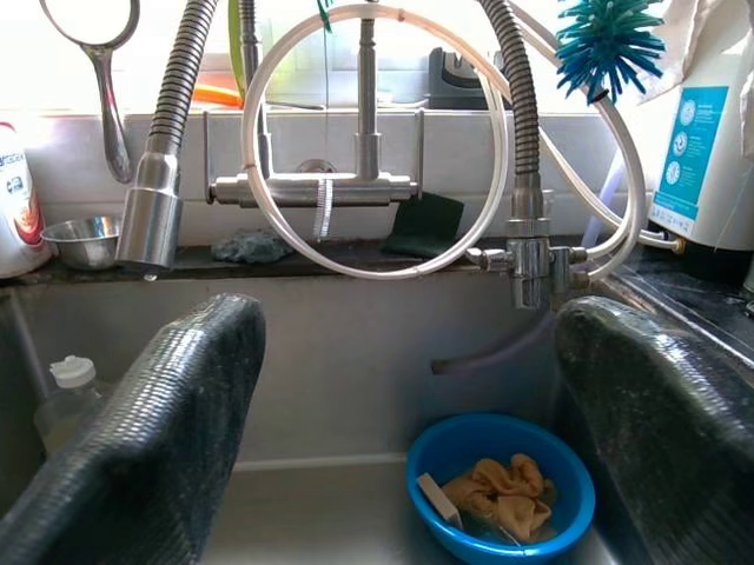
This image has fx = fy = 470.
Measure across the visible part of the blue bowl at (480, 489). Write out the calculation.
Physical size: about 16.1 cm
Edges: (409, 489), (593, 489)
Size in the image = 593 - 409 = 184 px
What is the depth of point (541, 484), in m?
0.438
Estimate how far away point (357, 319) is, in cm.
45.0
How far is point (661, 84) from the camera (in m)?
0.416
